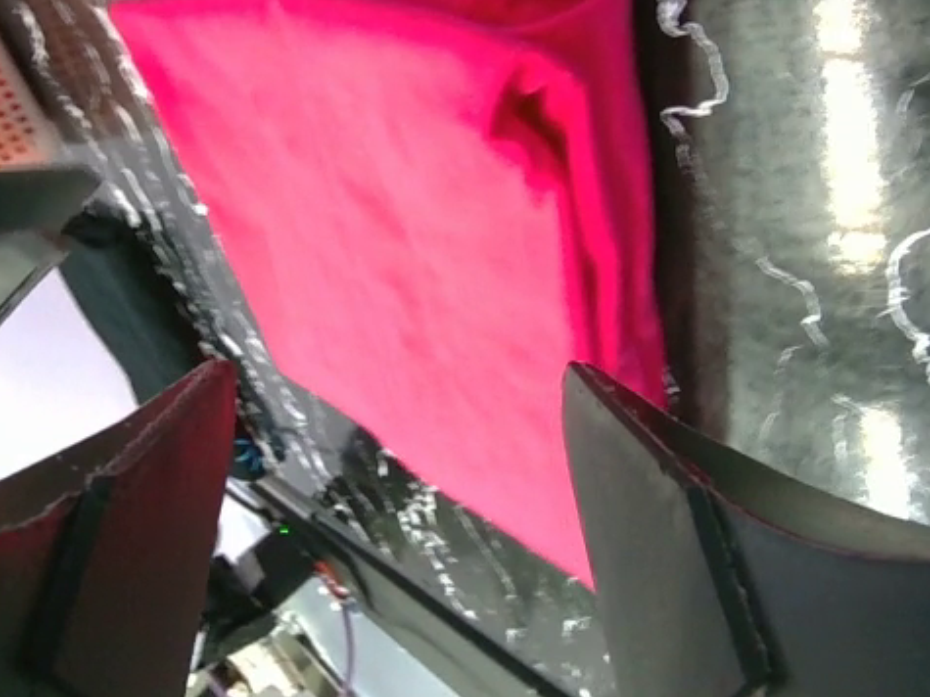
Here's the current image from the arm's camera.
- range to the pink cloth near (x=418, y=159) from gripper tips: 91 mm.
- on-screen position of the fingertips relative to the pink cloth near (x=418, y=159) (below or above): Below.
